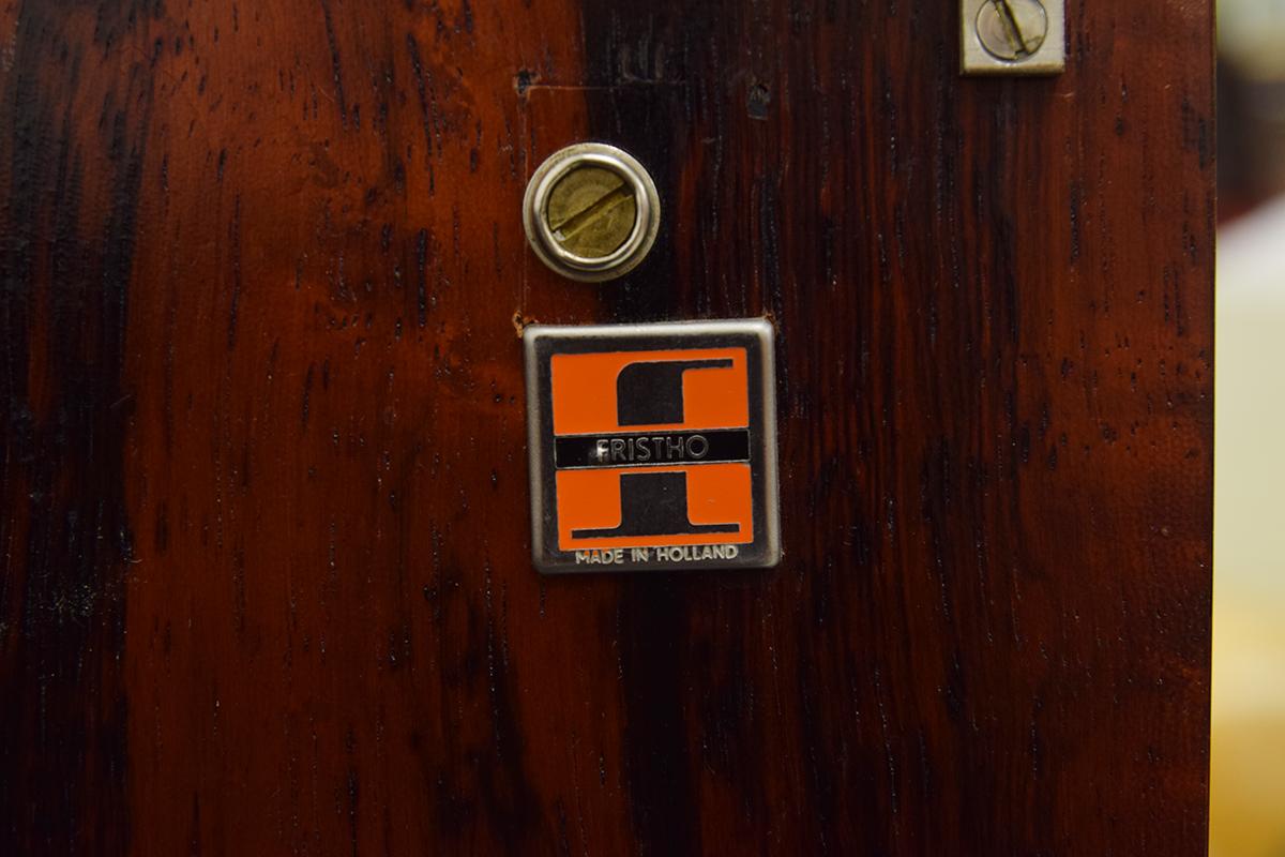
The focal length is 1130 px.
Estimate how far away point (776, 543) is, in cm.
11.5
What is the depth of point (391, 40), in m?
0.11
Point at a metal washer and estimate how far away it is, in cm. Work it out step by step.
Pixel: (640, 220)
Endpoints: (550, 155), (632, 269)
Size in pixels = √((632 - 550)² + (269 - 155)²) = 140 px
Physical size ≈ 1.4 cm
Distance from the camera = focal length · physical size / size in pixels = 1130 · 1.4 / 140 = 11.3 cm
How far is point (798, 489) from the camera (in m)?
0.12
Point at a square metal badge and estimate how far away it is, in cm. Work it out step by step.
Pixel: (651, 445)
Endpoints: (528, 378), (777, 520)
Size in pixels = √((777 - 528)² + (520 - 378)²) = 287 px
Physical size ≈ 2.9 cm
Distance from the camera = focal length · physical size / size in pixels = 1130 · 2.9 / 287 = 11.4 cm
